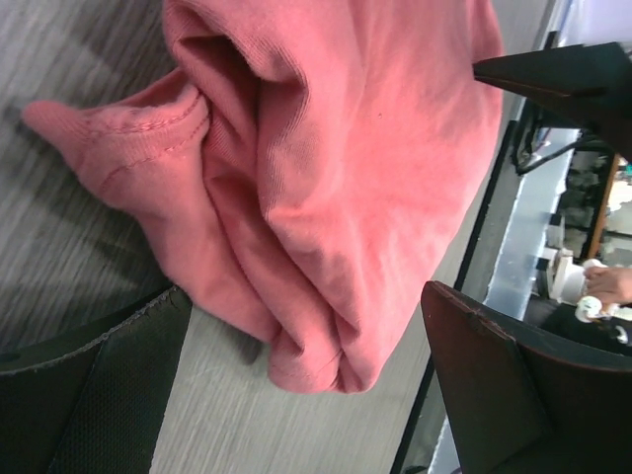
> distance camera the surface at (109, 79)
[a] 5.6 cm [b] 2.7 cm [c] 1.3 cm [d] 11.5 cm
d
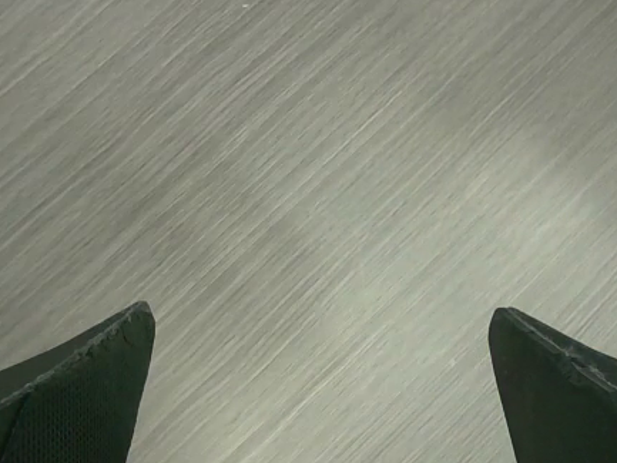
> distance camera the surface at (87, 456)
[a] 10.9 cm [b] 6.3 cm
a
